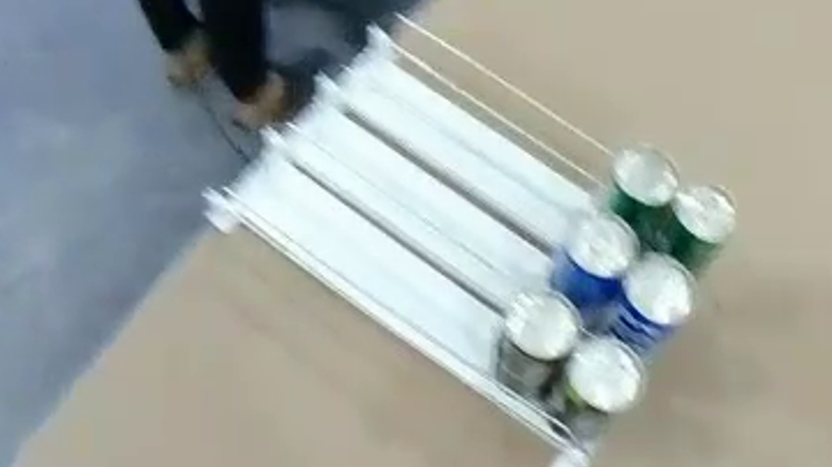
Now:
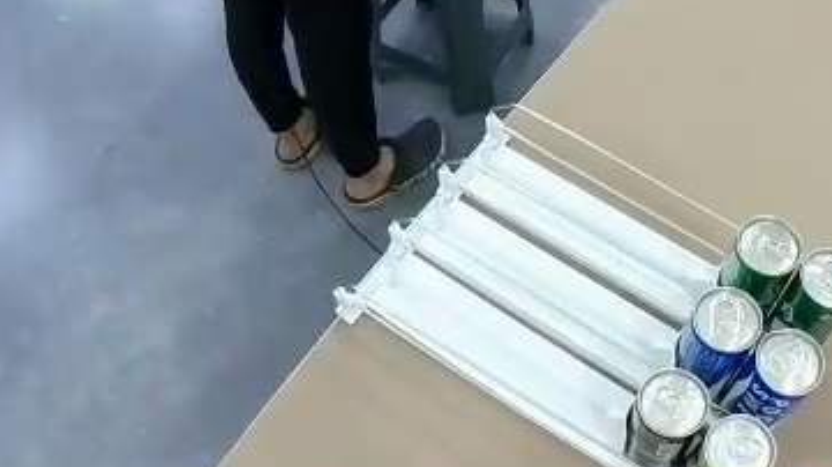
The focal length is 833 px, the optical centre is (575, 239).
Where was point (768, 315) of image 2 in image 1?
[642, 244]
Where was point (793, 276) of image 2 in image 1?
[669, 206]
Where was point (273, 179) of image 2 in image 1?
[161, 99]
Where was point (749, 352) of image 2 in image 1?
[622, 278]
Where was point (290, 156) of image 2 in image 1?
[179, 77]
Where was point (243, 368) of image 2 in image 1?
[119, 291]
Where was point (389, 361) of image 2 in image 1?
[260, 272]
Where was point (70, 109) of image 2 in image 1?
out of view
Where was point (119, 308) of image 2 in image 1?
out of view
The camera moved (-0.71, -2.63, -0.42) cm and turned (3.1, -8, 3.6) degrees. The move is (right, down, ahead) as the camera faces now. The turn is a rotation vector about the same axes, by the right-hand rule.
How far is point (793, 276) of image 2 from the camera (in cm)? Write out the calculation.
In image 1: (669, 206)
Lens distortion: small
Corrected for the turn = (669, 206) rotated by (-3.1, 8, -3.6) degrees = (788, 241)
Parallax in y = 241 - 276 = -35 px
Pixels from centre = 241 - 239 = 2 px
Depth = (focal length * move down - pixels from centre * move ahead) / parallax = (833 * (-2.63) - 2 * (-0.42)) / (-35) = (-2190.79 - (-0.84)) / (-35) = -2189.95 / (-35) = 62.6 cm
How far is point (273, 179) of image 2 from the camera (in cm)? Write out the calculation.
In image 1: (161, 99)
Lens distortion: too large to triangulate
Estimated depth: about 181.8 cm
